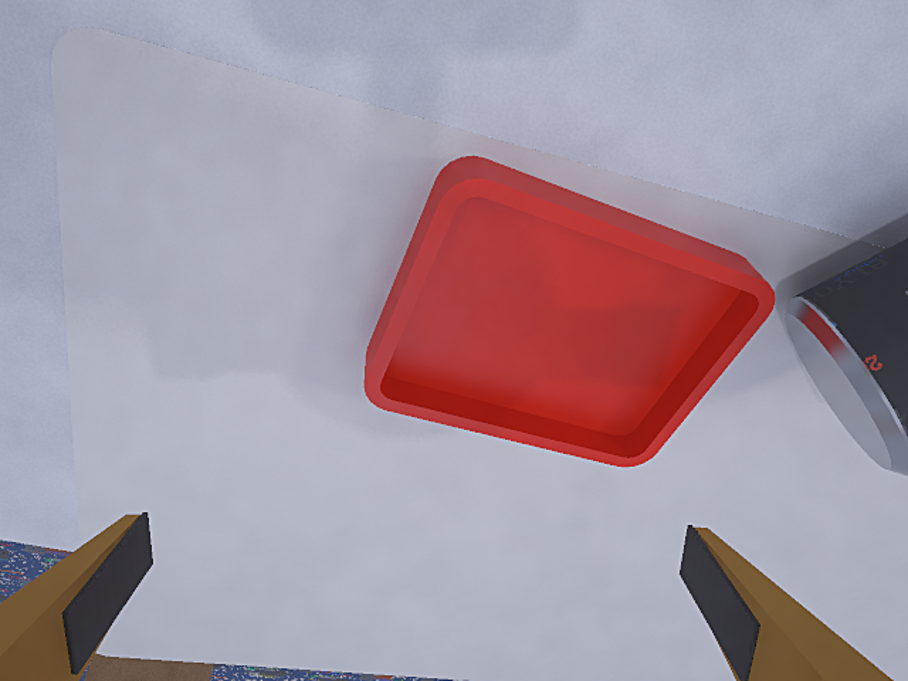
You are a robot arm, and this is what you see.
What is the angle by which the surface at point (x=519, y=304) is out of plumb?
90 deg
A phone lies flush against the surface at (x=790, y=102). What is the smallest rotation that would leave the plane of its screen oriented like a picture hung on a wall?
90 deg
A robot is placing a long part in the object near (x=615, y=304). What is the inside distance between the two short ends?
10.7 cm
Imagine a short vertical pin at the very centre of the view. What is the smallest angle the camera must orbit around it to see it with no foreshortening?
53 deg
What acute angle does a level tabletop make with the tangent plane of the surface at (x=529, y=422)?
90 deg
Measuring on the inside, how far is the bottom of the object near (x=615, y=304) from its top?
1.2 cm
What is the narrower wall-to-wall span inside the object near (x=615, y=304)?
8.0 cm
